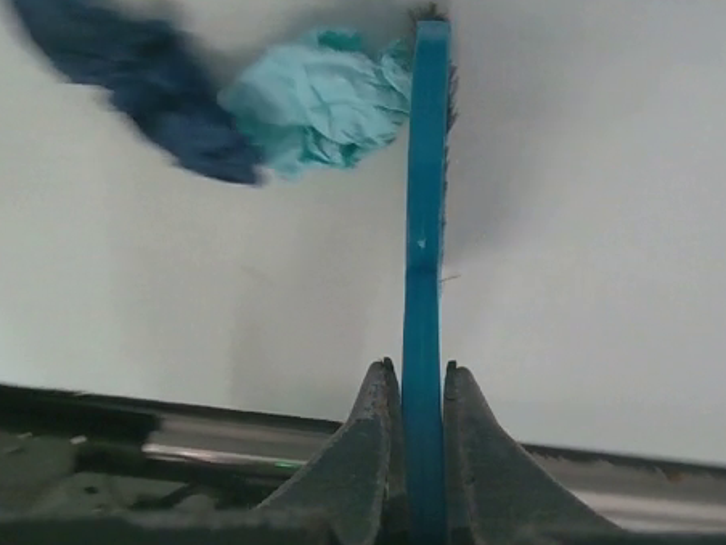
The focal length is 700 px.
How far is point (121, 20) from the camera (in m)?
0.206
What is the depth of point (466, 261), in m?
0.268
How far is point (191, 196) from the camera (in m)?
0.247
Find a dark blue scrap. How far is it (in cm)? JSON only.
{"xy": [114, 52], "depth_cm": 20.5}
